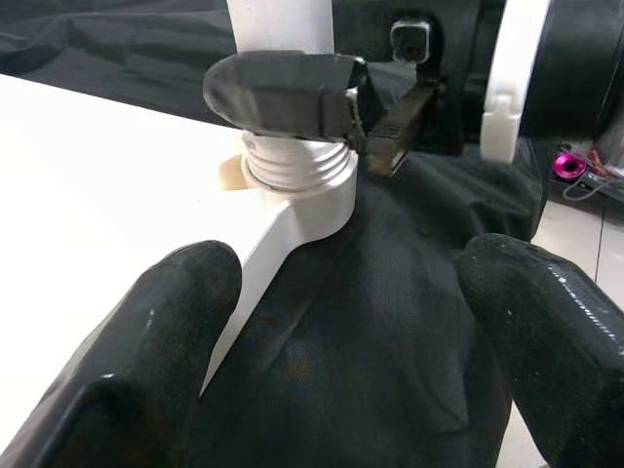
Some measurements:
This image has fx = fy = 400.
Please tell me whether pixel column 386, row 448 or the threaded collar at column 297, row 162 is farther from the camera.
The threaded collar at column 297, row 162

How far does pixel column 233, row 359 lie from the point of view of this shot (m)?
0.156 m

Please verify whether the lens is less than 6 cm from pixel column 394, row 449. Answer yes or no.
No

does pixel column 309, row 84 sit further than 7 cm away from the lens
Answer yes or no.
Yes

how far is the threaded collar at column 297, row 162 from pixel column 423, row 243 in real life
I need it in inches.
2.9 in

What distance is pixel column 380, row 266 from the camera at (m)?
0.179 m

